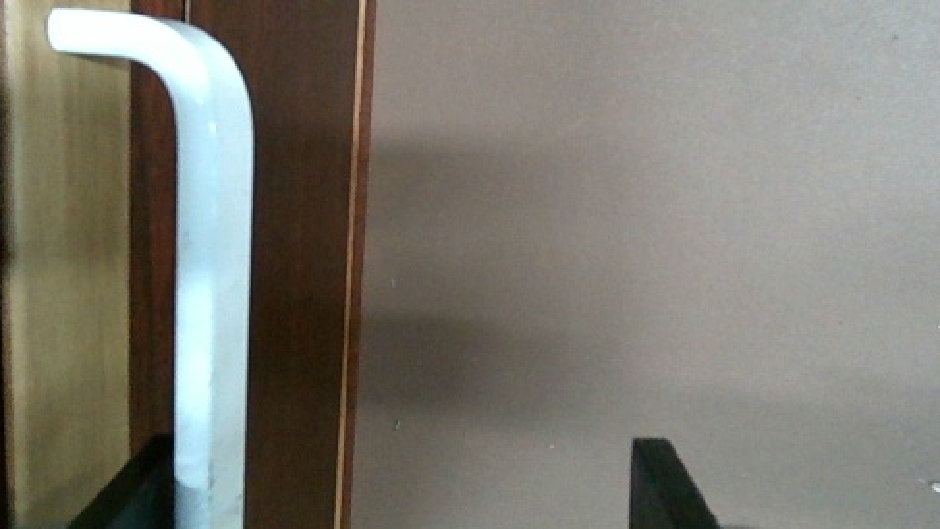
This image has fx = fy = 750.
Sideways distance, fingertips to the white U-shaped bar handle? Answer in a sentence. My estimate is 3.0 cm left.
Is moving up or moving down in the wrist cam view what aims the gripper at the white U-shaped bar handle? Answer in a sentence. The answer is up.
